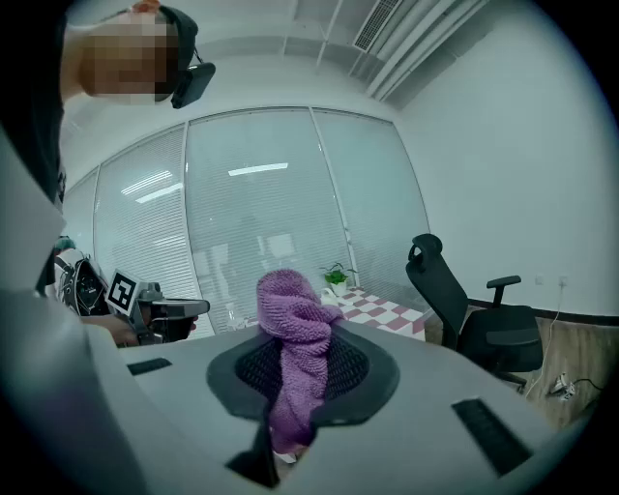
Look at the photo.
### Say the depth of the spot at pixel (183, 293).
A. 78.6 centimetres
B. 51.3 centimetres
A.

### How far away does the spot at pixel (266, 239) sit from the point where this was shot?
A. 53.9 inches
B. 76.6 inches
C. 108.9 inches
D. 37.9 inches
D.

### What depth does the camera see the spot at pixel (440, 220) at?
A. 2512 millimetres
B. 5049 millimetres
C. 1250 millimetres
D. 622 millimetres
C.

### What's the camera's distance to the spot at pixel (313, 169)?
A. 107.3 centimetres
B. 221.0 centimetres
A.

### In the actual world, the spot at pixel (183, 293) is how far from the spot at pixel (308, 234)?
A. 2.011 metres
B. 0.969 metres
B.

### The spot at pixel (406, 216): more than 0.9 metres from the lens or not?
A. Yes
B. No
A.

